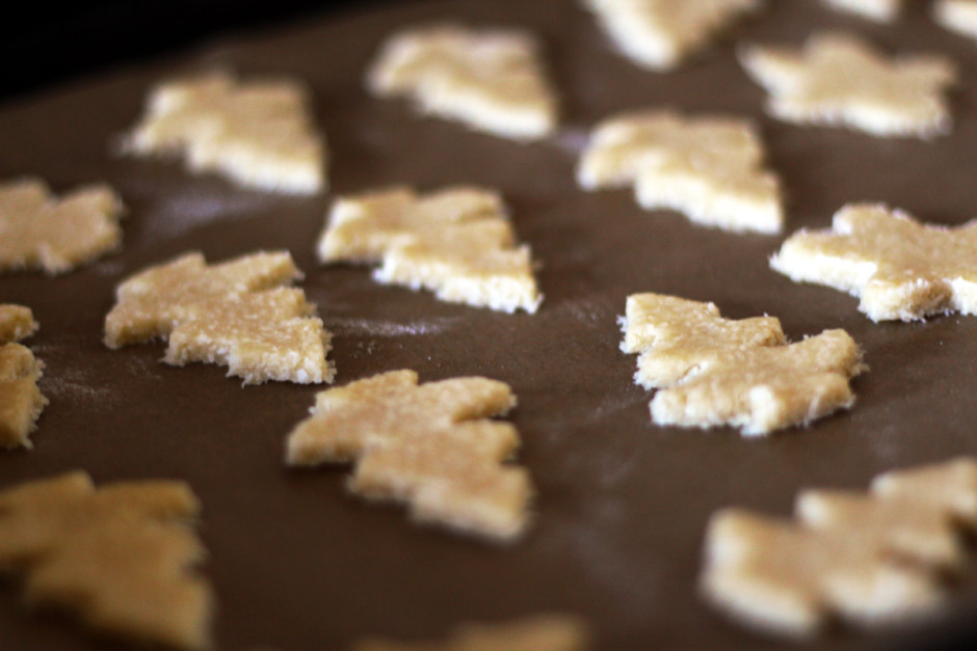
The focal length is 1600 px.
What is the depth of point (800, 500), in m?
0.310
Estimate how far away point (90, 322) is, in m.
0.386
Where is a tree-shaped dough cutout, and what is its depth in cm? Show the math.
Position in the image: (424, 450)
Opposite edges: (312, 410), (530, 487)
Size in the image = √((530 - 312)² + (487 - 410)²) = 231 px
Actual size ≈ 4.7 cm
Depth = focal length · actual size / size in the image = 1600 · 4.7 / 231 = 32.6 cm
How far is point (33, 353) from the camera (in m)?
0.373
